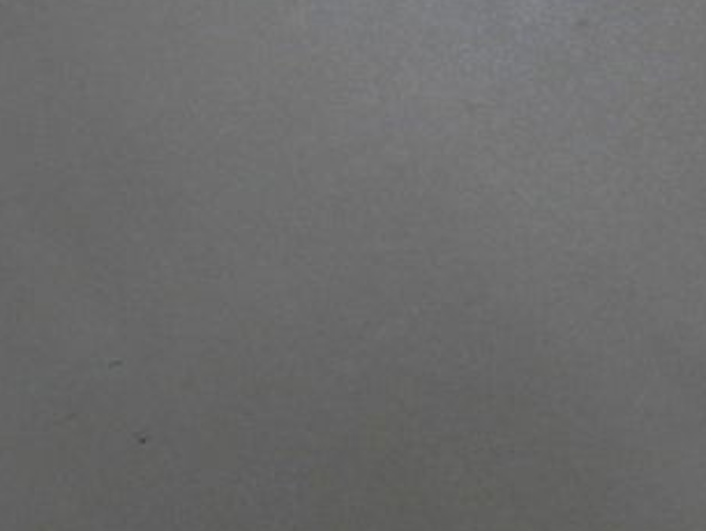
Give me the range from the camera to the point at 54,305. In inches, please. ~11.2in
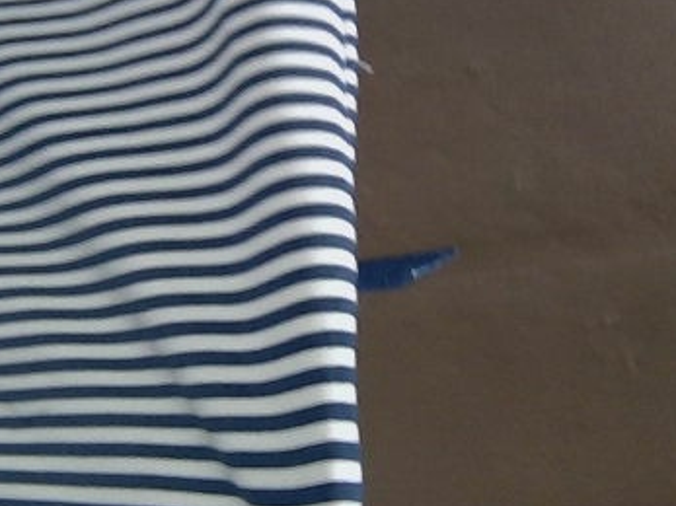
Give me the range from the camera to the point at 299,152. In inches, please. ~8.1in
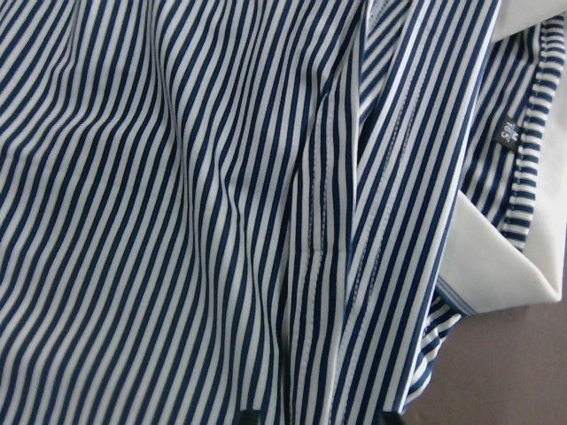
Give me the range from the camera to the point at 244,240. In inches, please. ~7.1in
